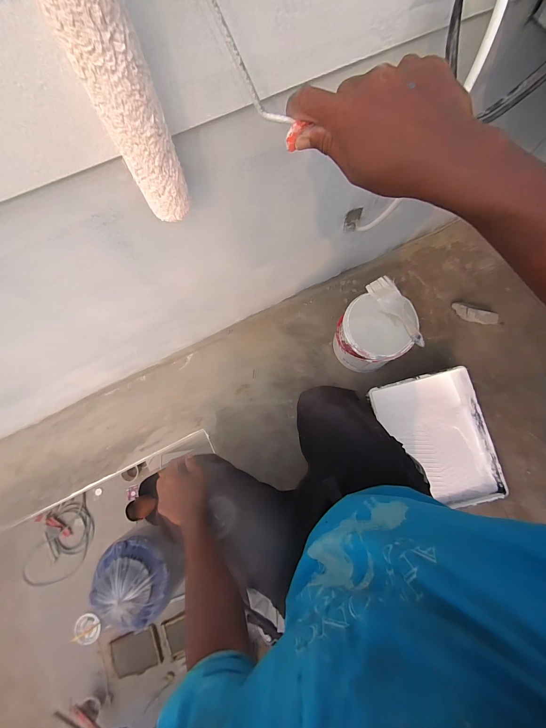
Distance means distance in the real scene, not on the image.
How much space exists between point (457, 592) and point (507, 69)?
0.718 meters

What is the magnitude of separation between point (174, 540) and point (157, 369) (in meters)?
0.467

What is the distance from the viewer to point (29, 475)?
0.789 metres

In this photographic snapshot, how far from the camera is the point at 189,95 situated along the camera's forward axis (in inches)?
11.25

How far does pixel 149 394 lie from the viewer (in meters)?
0.834

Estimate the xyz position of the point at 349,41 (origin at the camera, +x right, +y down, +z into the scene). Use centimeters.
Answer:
(8.3, -35.0, 30.4)

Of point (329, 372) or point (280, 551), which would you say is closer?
point (280, 551)

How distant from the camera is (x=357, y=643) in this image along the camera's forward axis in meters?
0.198

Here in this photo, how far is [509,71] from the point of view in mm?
446

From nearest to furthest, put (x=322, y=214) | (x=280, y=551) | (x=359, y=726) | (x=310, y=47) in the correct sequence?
(x=359, y=726) → (x=310, y=47) → (x=280, y=551) → (x=322, y=214)

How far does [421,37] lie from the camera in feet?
1.121

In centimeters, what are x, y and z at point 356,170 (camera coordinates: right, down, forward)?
(7.0, -16.3, 23.6)

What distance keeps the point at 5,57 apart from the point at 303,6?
0.860 feet

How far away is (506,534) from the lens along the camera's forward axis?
0.682 ft

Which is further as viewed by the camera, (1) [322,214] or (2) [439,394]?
(2) [439,394]

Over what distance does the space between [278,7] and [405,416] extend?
2.540 feet

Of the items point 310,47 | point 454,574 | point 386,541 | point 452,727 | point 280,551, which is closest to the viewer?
point 452,727

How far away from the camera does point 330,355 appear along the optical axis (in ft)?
2.864

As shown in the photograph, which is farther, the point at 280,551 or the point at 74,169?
the point at 280,551

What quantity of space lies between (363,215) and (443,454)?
2.180 ft

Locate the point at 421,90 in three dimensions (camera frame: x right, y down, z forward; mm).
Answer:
(101, -185, 190)

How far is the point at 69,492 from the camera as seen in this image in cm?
78.5

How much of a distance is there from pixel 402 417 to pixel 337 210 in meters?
0.541
